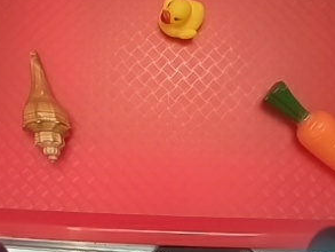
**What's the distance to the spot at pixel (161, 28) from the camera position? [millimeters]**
294

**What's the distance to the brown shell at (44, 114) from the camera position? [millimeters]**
271

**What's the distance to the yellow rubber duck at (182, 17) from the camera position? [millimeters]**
285

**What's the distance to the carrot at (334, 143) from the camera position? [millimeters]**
264

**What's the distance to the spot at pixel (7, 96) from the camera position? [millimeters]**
293

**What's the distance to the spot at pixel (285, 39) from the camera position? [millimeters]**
298

